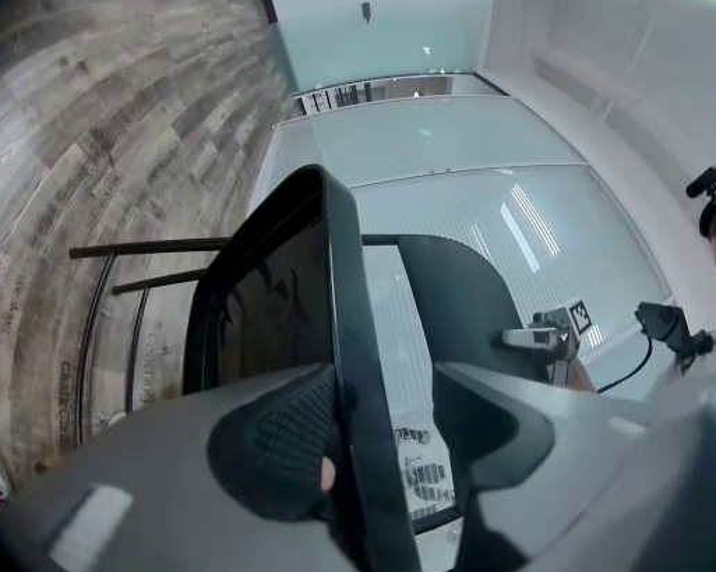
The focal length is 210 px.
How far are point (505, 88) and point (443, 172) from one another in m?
1.762

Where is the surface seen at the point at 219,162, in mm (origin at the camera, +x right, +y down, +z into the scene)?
(-718, -600, 879)

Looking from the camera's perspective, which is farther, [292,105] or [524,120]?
[292,105]

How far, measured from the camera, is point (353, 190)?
1049 mm

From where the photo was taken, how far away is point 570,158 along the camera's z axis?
0.844 meters

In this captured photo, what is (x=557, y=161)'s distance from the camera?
85.5 cm

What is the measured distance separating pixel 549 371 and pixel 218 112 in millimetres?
1630

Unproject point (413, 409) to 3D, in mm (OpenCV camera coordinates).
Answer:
(173, 413, 633)

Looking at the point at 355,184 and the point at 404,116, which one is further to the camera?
the point at 404,116

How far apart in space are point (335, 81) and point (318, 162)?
161.8 cm

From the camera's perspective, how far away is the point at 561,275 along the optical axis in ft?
2.136

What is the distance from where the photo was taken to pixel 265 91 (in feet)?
4.217

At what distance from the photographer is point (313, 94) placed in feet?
6.247

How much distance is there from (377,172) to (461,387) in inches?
47.20

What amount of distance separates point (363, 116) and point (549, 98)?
207.4 cm

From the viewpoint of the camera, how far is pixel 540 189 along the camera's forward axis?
812 mm

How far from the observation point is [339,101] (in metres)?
2.136

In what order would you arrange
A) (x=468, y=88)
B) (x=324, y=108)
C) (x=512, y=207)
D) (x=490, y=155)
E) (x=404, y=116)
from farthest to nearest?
1. (x=324, y=108)
2. (x=468, y=88)
3. (x=404, y=116)
4. (x=490, y=155)
5. (x=512, y=207)

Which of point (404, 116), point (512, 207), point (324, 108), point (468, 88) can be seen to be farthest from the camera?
point (324, 108)

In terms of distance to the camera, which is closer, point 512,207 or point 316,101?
point 512,207

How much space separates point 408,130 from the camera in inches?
46.32

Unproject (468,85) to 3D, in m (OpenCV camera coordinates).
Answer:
(1.284, -2.460, 1.691)

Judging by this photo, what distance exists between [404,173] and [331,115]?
1.051 metres
